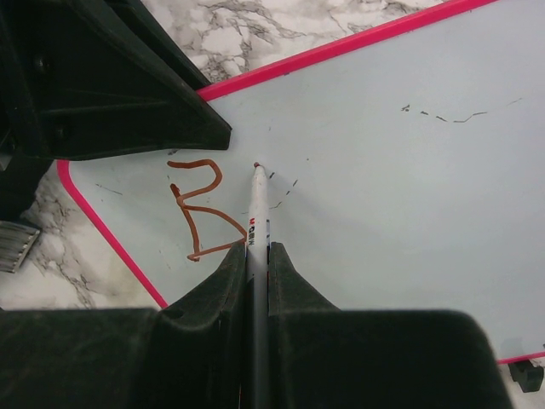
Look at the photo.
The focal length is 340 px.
### is the surface at 467,264 nearer to camera compared to the surface at 59,164
No

### For this image, determine the depth of the surface at 34,64. Use centimeters. Roughly is fine.
Approximately 11 centimeters

### Guess how far the surface at 496,223 is from the lens. Use centimeters. Roughly is fine.
Approximately 20 centimeters

### depth of the white marker at pixel 258,204
Use centimeters. Roughly is fine.
Approximately 15 centimeters

### Which is farther out, the surface at 464,89 or the surface at 510,237?
The surface at 510,237

### Tell me if the surface at 278,180 is beyond 10 centimeters from the camera.
Yes

### Let me check the distance from the surface at 510,237 to the surface at 34,64. Use centimeters. Roughly is fine.
Approximately 26 centimeters

### The white marker at pixel 258,204 to the surface at 59,164, how far? Use centimeters. Roughly is fine.
Approximately 11 centimeters

